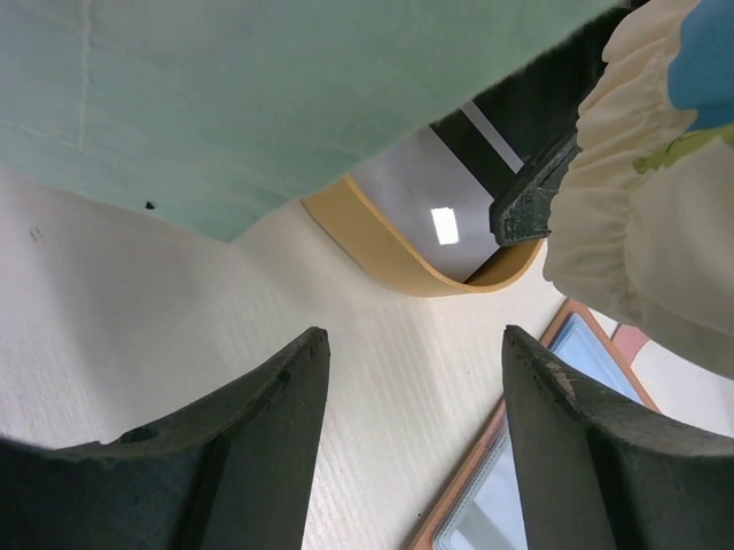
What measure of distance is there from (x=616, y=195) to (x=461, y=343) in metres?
0.130

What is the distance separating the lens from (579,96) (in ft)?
0.628

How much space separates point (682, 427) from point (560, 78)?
156mm

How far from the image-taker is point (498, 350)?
229mm

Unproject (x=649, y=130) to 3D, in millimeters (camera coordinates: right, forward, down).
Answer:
(56, 92, -29)

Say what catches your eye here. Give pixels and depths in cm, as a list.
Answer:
- table (99, 287): 15.8 cm

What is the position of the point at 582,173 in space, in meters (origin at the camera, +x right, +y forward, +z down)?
(0.049, 0.108, -0.023)

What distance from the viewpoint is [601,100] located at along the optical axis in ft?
0.348

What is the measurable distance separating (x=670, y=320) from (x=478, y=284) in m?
0.095

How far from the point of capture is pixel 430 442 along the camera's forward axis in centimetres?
20.5

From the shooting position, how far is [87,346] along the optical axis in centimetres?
15.5

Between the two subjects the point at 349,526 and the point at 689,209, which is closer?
the point at 689,209

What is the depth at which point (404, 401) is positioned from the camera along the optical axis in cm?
20.2

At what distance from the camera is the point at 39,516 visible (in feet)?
0.143

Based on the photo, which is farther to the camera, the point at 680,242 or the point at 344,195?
the point at 344,195

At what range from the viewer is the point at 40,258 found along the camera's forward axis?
152 mm

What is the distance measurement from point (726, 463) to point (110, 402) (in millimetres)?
159

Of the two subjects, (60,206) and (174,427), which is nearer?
(174,427)
